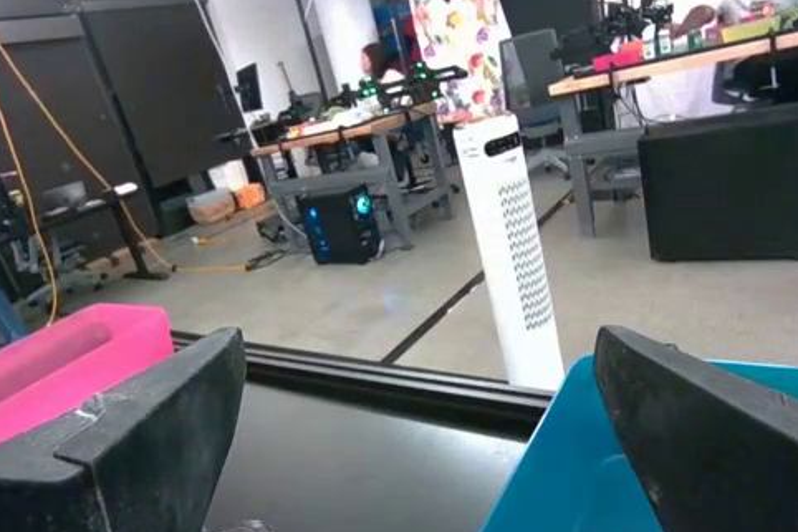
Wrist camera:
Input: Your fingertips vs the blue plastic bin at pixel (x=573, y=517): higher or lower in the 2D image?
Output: In the 2D image, the fingertips appear higher than the blue plastic bin at pixel (x=573, y=517).
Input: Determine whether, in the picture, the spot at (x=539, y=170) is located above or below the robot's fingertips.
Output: The spot at (x=539, y=170) appears above the robot's fingertips in the picture.
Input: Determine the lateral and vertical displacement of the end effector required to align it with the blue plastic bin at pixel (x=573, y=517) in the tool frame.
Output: It's 9cm to the right and 17cm down.
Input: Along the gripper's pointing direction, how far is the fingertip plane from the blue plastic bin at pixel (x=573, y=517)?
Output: 12cm forward.
